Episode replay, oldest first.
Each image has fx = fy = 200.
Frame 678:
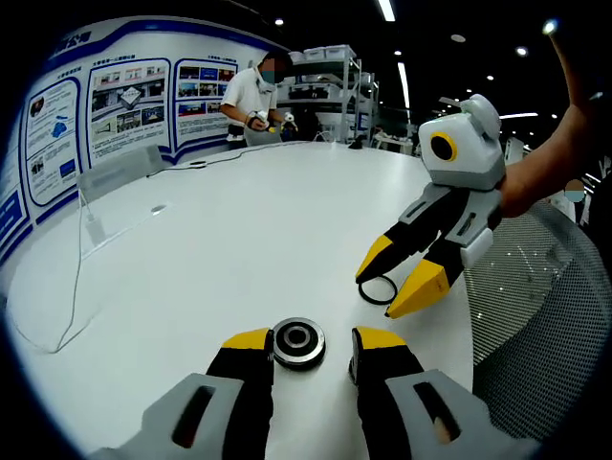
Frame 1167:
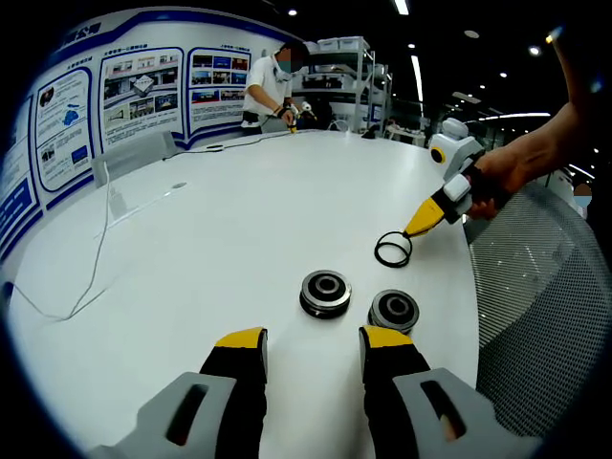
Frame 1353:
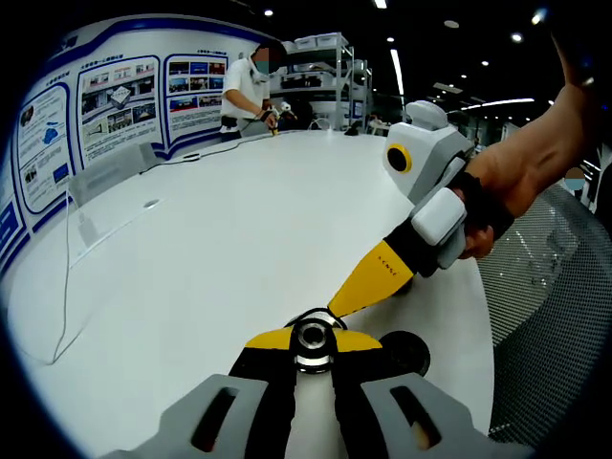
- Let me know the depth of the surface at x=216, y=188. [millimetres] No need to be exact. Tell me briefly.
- The surface at x=216, y=188 sits about 394 millimeters away.
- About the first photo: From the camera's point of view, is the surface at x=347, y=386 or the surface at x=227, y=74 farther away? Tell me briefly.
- I think the surface at x=227, y=74.
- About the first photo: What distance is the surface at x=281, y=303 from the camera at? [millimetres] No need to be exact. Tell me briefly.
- Looks like 187 millimeters.
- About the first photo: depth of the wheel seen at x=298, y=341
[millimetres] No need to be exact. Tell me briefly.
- About 132 millimeters.
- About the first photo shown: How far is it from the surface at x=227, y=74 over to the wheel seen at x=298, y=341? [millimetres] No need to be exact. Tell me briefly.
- Looks like 2879 millimeters.
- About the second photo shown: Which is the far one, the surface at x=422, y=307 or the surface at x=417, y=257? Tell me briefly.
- That would be the surface at x=417, y=257.
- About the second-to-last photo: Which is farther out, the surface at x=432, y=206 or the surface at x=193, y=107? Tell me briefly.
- The surface at x=193, y=107 is more distant.
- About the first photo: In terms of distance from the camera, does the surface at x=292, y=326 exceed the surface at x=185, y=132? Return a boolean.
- false
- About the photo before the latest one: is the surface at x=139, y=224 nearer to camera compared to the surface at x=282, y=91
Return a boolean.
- true
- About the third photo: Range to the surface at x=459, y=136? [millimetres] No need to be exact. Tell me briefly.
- The depth is 121 millimeters.
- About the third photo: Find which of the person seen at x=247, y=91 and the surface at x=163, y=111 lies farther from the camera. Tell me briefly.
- the surface at x=163, y=111
